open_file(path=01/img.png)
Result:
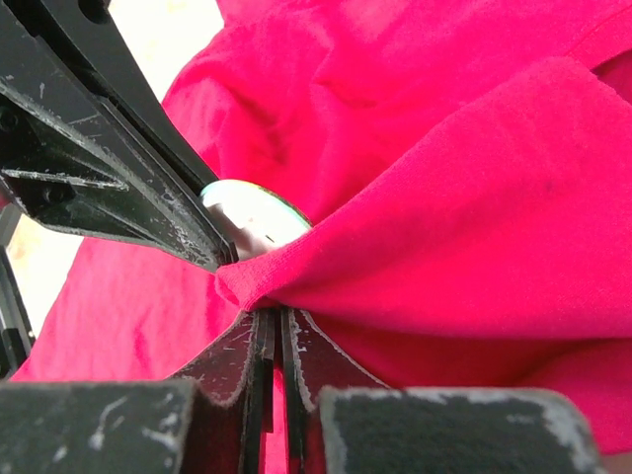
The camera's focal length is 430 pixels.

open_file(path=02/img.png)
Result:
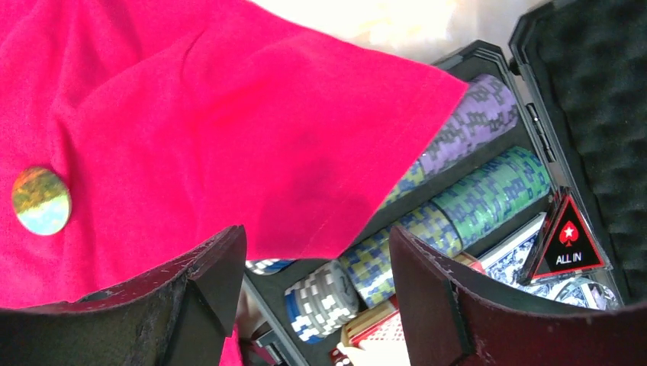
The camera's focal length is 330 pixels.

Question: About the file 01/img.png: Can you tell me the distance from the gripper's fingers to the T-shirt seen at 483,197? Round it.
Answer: 7 centimeters

